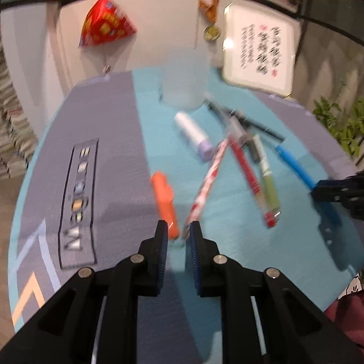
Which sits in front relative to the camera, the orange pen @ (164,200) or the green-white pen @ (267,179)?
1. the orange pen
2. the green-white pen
1. the orange pen
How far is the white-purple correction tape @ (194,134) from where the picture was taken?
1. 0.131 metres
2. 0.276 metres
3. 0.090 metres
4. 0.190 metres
4. 0.190 metres
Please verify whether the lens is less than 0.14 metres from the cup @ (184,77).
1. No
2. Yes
1. No
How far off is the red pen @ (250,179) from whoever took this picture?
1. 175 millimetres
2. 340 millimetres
1. 175 millimetres
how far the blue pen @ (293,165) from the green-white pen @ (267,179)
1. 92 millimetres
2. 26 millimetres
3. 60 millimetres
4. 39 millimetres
3. 60 millimetres
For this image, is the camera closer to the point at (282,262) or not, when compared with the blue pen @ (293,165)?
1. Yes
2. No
1. Yes
